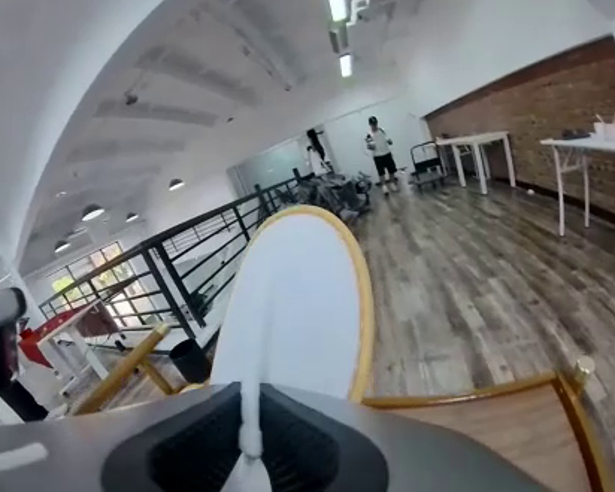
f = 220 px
**If I drew a straight line from pixel [139, 249] to pixel [444, 421], how long would it be in meters? Digits only.**
1.82

**What's the straight distance from pixel [266, 67] over to pixel [224, 69] in meters? Digits only.**
0.83

**Along the viewing direction, how far away is pixel [379, 251] in meters? Digits only.**
2.40

**What's the distance from my viewpoint to pixel [444, 421] in meters? Digits only.**
0.22

**What distance separates pixel [224, 69] from the camera in meters? Digits only.**
3.59

**Quick one: depth of pixel [266, 67] in meters? Digits only.**
3.92

**Which lies at the greater depth: pixel [406, 215] or pixel [139, 249]?**
pixel [406, 215]

**does the camera sit more than 0.7 m from pixel [451, 298]**
Yep.

